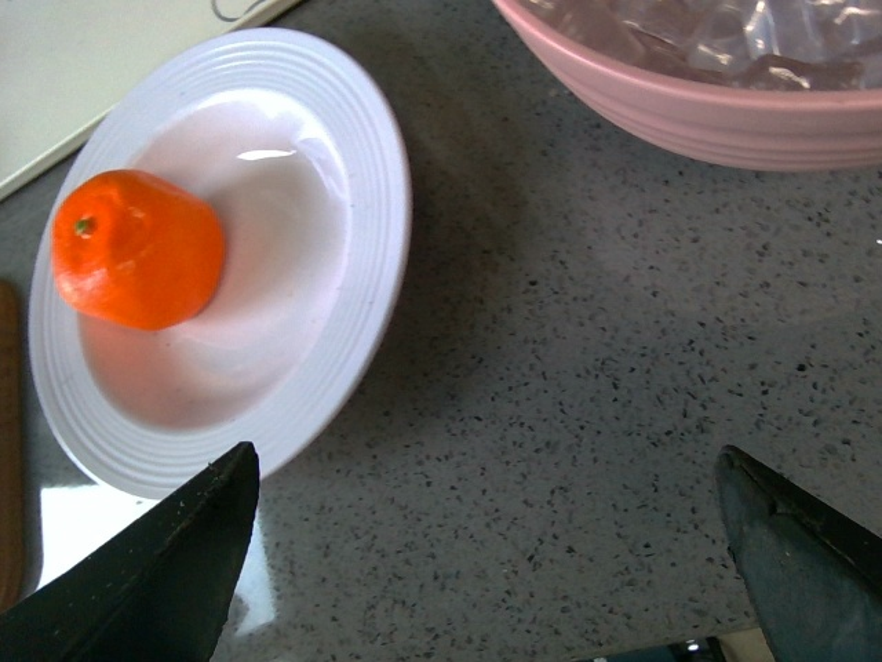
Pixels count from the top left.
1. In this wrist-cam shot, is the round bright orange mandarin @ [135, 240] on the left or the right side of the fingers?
Left.
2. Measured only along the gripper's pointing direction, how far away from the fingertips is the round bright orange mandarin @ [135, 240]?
14.5 centimetres.
